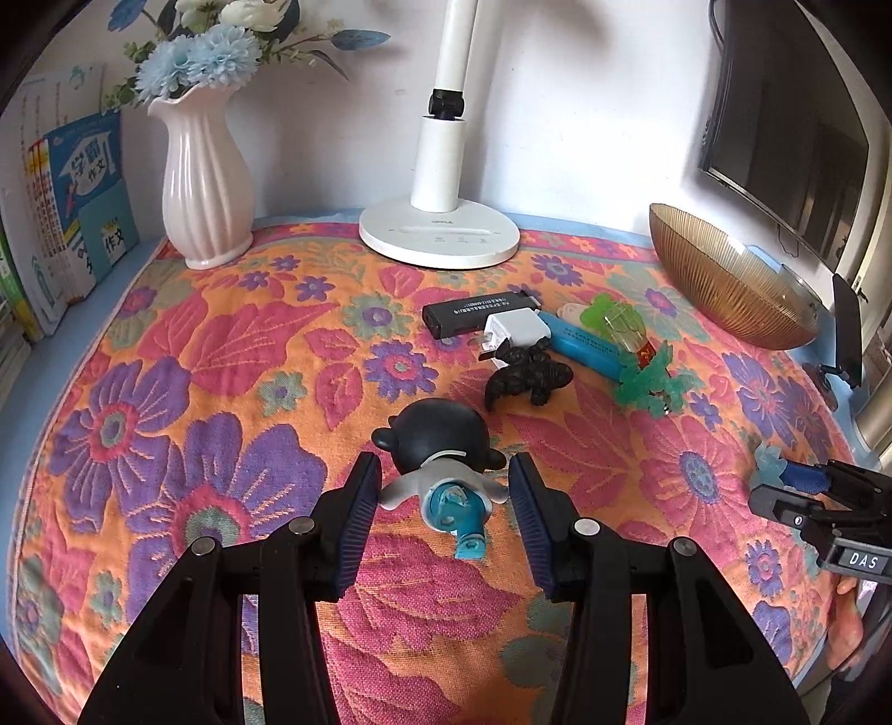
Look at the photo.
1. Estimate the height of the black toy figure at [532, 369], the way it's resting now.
Its top is 1.9 centimetres up.
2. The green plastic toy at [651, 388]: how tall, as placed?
I'd say 3.8 centimetres.
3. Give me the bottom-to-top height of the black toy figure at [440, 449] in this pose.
I'd say 4.8 centimetres.
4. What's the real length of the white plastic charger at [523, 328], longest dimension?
It measures roughly 3.7 centimetres.
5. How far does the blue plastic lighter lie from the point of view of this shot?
The blue plastic lighter sits about 20.4 centimetres away.
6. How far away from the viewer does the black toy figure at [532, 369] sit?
The depth is 17.3 centimetres.
